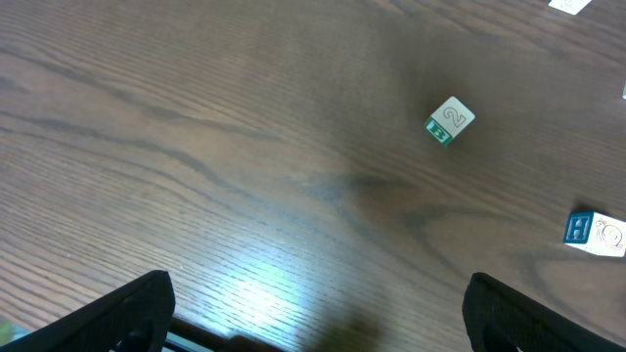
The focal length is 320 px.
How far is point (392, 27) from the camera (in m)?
0.348
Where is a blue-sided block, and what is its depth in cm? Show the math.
Pixel: (579, 223)
Edges: (575, 243), (582, 212)
Size in the image = sqrt((582 - 575)^2 + (243 - 212)^2) = 32 px
Actual size: about 2.9 cm
Distance from the camera = focal length * actual size / size in the image = 320 * 2.9 / 32 = 29.0 cm
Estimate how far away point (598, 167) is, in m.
0.309
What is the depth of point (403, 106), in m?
0.332
